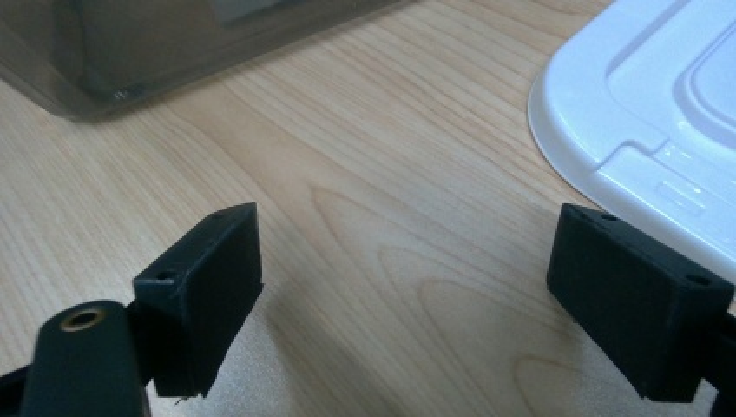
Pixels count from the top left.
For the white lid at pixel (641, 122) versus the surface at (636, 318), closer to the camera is the surface at (636, 318).
